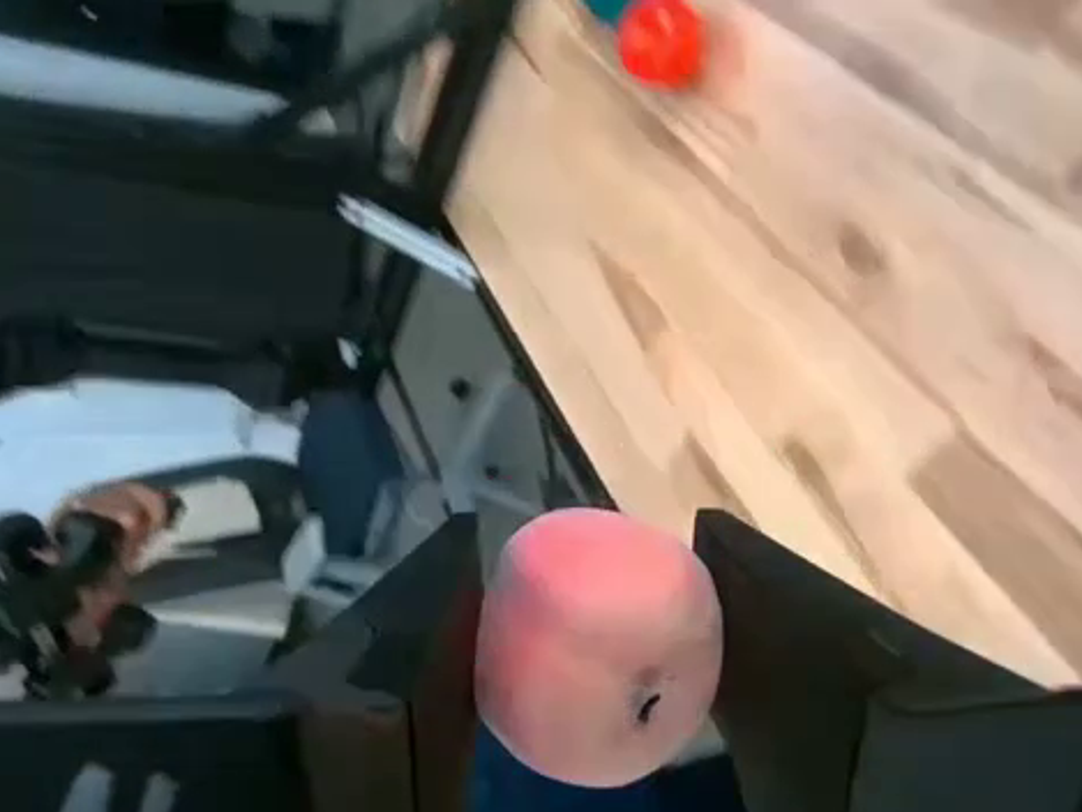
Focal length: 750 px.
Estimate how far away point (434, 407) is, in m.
2.63
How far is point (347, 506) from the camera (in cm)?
191.7
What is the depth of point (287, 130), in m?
0.66
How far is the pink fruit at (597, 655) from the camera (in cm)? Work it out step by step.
Real size ≈ 3.2 cm
Edge pixels: (576, 784), (621, 515)
Size in pixels = √((621 - 576)² + (784 - 515)²) = 273 px
Depth = focal length × real size / size in pixels = 750 × 3.2 / 273 = 8.8 cm
